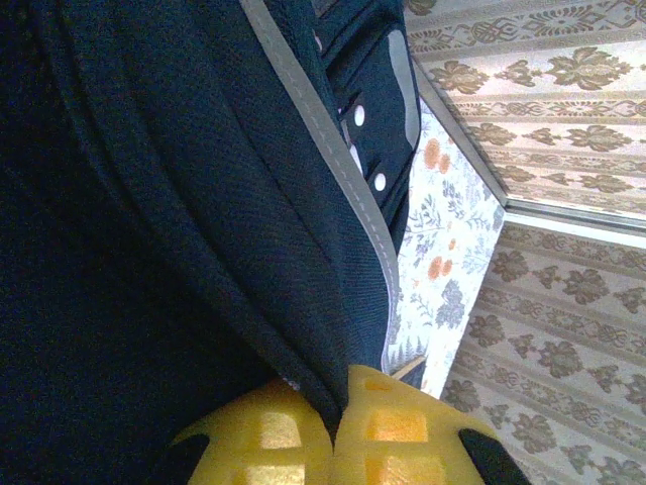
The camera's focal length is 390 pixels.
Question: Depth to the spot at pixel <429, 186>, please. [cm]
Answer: Approx. 53.3 cm

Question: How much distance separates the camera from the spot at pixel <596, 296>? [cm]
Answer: Approx. 70.1 cm

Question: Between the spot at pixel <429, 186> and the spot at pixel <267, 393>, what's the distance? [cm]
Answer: Approx. 49.2 cm

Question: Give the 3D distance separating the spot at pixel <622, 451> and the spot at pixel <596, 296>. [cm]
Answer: Approx. 24.9 cm

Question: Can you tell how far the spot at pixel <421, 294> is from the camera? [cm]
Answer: Approx. 59.2 cm

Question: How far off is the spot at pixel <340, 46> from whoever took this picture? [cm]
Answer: Approx. 26.5 cm

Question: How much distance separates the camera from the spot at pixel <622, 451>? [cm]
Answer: Approx. 62.2 cm

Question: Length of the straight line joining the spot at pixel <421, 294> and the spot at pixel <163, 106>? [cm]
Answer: Approx. 55.3 cm

